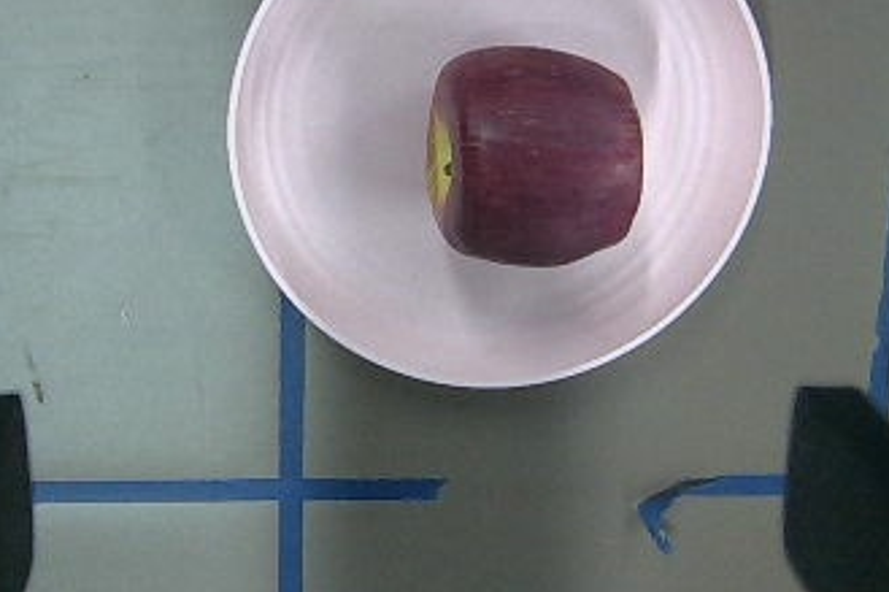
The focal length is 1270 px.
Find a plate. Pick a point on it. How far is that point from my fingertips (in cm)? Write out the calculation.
Where the fingertips would meet: at (404, 423), depth ≈ 15.9 cm
Plate: at (349, 228), depth ≈ 48.8 cm
Ahead = object depth - fingertip depth = 48.8 - 15.9 = 32.9 cm
Right of the fingertips ≈ 0.3 cm
Down from the fingertips ≈ 0.4 cm
Distance = √(ahead² + right² + down²) = √(32.9² + 0.3² + 0.4²) = 32.9 cm
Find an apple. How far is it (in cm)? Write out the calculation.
Location: (533, 152)
Edge pixels: (536, 47), (536, 266)
Apparent size = 266 - 47 = 219 px
Actual size ≈ 7.3 cm
Distance = focal length × actual size / apparent size = 1270 × 7.3 / 219 = 42.3 cm
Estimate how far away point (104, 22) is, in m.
0.474
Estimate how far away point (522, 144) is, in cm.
40.4
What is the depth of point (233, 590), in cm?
53.1
